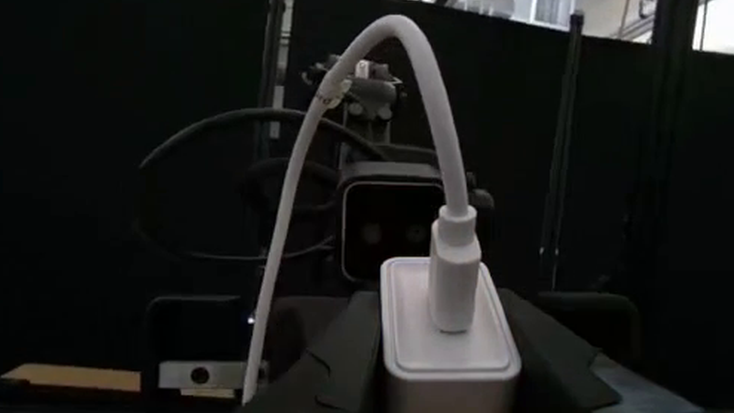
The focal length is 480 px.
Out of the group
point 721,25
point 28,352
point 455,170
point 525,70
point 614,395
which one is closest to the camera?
point 614,395

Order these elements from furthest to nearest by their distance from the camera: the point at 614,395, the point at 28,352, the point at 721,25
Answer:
the point at 721,25, the point at 28,352, the point at 614,395

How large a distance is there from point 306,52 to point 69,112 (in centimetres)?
54.6

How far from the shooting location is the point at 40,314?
1047mm

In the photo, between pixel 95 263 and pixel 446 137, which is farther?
pixel 95 263

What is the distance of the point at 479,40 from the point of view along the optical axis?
1287 millimetres

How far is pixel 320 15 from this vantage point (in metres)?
1.22

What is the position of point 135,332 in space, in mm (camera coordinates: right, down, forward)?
(-506, 276, 1063)

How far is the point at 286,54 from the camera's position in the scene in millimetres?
1189

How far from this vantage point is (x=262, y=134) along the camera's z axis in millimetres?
1113

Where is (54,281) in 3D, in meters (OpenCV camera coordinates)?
(-0.674, 0.163, 1.054)

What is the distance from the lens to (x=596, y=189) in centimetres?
131.8

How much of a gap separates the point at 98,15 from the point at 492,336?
1.27 metres

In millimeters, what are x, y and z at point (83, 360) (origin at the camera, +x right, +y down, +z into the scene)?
(-612, 334, 1047)

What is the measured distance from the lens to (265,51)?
3.783 feet

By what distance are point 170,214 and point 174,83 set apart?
0.969ft

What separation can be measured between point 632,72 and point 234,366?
4.822ft

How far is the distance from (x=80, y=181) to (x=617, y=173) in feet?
4.44

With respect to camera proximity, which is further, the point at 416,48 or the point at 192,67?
the point at 192,67

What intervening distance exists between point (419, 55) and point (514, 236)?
1.25m

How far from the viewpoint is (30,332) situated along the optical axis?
1043 millimetres

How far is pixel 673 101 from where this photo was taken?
53.4 cm

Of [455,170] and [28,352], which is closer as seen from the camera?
[455,170]
